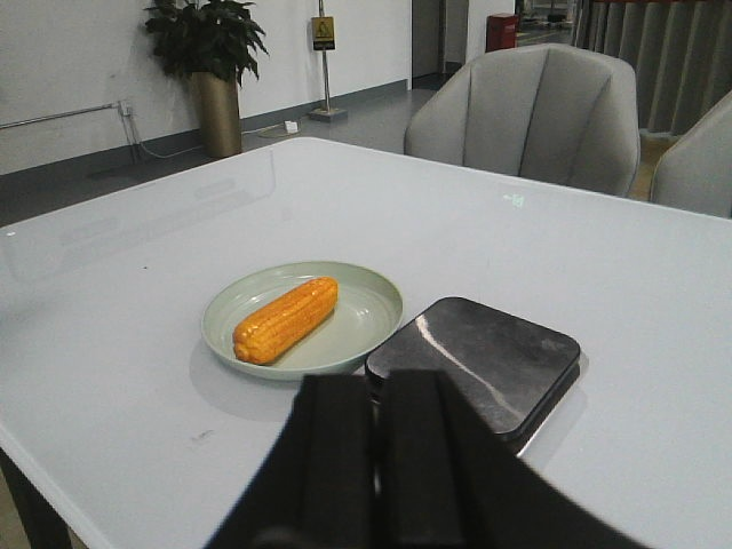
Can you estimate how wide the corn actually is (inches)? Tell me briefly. Something like 1.8 inches.
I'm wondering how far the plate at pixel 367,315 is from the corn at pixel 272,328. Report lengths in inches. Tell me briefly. Somewhere around 4.4 inches.
